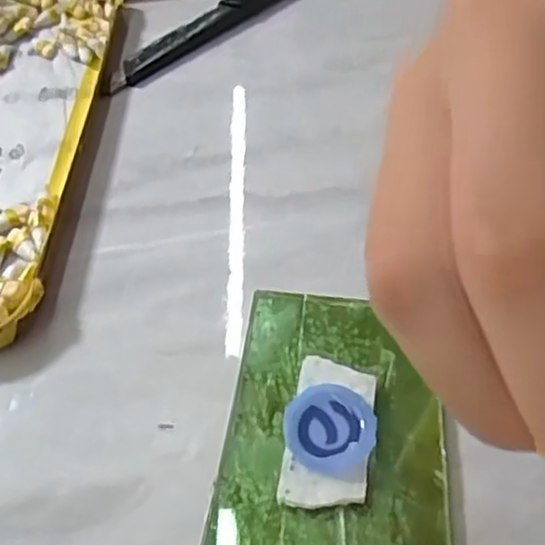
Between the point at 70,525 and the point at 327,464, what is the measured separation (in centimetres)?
7.9

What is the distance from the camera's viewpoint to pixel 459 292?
0.09 metres

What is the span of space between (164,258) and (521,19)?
192 mm

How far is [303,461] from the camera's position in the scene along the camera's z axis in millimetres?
203

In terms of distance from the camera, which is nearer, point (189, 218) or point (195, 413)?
point (195, 413)

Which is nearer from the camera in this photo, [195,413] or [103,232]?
[195,413]

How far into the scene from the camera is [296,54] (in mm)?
342

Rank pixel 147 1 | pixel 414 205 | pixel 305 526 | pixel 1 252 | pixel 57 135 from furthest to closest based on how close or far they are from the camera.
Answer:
pixel 147 1 > pixel 57 135 > pixel 1 252 > pixel 305 526 > pixel 414 205

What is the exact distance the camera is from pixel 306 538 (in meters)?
0.19

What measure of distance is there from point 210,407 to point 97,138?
15.3 cm

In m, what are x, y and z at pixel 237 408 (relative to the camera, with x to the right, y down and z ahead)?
(-0.011, 0.044, 0.222)

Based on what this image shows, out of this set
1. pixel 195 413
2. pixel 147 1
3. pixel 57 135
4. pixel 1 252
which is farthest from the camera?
pixel 147 1

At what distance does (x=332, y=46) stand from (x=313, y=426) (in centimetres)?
21.4

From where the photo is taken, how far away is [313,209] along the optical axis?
0.28 meters

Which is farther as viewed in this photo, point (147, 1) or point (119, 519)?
point (147, 1)

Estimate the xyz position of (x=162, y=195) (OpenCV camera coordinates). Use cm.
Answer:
(-4.7, -3.3, 29.0)

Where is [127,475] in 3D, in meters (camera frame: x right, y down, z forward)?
(-0.045, 0.063, 0.214)

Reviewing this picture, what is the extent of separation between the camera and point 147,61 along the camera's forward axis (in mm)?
340

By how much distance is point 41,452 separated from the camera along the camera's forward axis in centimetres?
22.2

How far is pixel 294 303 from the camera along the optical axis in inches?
9.51

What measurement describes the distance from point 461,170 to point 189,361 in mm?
156

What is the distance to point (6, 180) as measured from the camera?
0.30 metres

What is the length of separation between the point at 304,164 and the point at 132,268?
8.7cm
